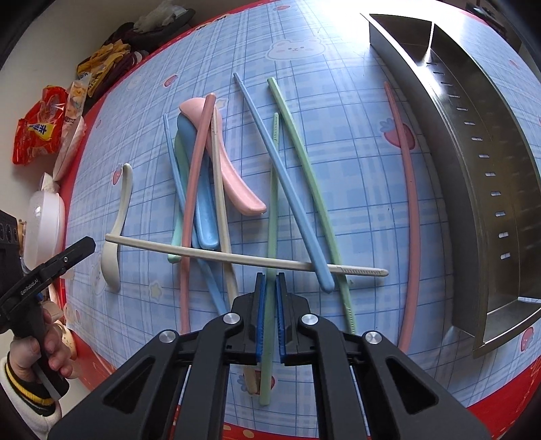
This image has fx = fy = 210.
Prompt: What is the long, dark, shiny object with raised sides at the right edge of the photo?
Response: an empty tray

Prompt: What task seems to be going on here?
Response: picking up chopsticks and spoons

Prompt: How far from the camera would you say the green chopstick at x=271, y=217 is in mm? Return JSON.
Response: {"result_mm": 138}

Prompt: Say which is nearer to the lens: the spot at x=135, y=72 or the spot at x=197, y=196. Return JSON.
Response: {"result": "spot at x=197, y=196"}

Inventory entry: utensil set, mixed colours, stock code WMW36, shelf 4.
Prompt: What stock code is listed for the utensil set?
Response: WMW36

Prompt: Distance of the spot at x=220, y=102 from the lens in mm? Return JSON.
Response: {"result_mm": 179}

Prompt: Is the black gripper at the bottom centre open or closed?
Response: The gripper looks closed, with its jaws close together.

